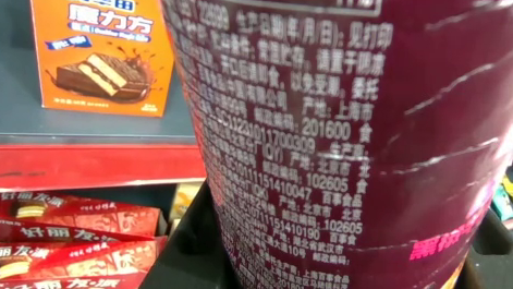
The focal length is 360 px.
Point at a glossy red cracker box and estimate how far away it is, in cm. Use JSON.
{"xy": [23, 216], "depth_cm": 47.6}
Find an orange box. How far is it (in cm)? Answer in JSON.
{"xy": [104, 49], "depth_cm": 28.7}
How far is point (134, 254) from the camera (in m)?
0.522
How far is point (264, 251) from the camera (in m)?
0.067
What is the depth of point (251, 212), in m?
0.063
